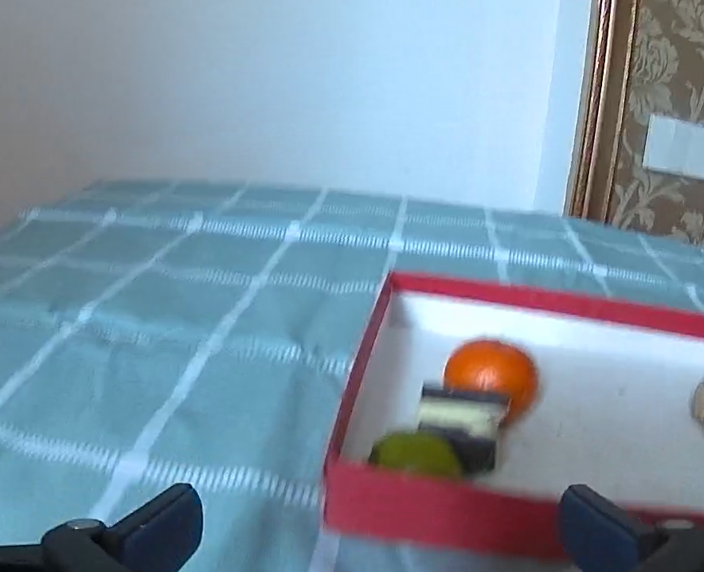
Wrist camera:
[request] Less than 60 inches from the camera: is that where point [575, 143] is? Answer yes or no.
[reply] yes
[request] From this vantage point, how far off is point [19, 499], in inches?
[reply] 7.8 inches
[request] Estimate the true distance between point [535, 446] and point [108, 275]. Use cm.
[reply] 31.5 centimetres
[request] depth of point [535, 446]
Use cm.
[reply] 25.3 centimetres
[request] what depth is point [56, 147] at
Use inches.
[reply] 31.9 inches
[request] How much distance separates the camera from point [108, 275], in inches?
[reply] 16.1 inches
